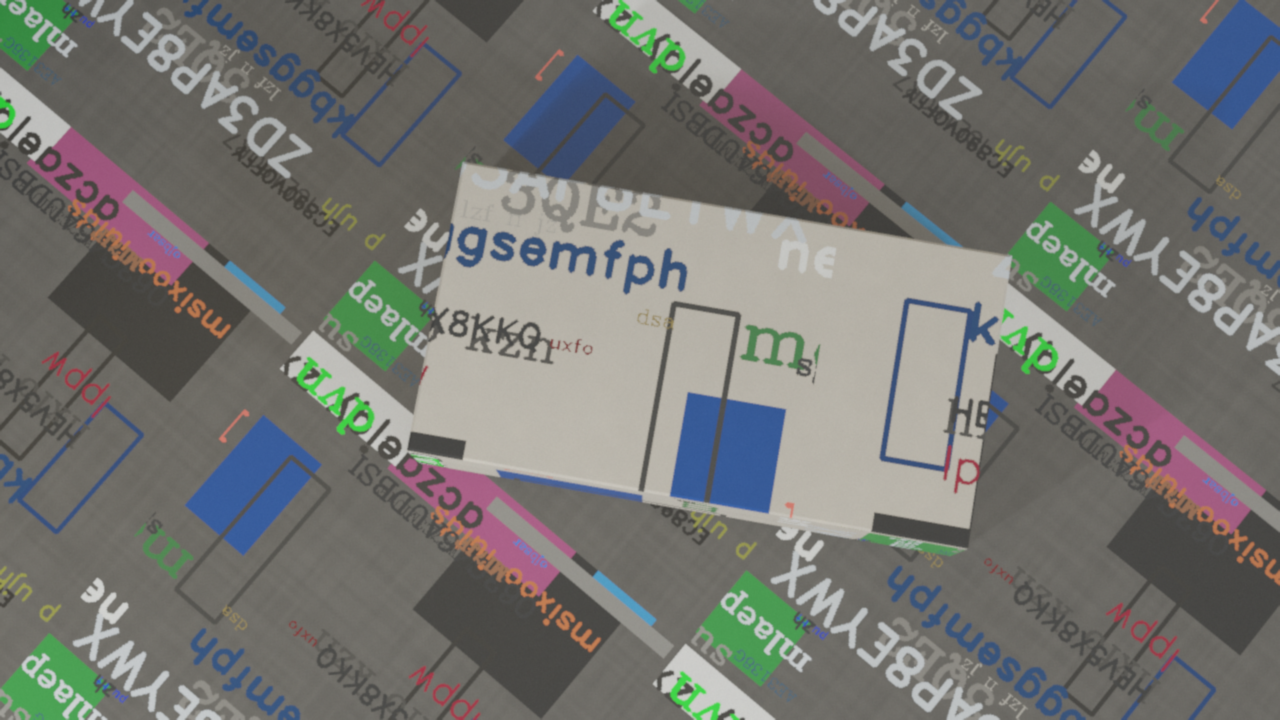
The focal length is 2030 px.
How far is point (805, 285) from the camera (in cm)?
62.5
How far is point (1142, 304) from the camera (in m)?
0.66
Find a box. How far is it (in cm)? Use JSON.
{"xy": [711, 359], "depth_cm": 62.1}
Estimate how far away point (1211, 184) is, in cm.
66.8
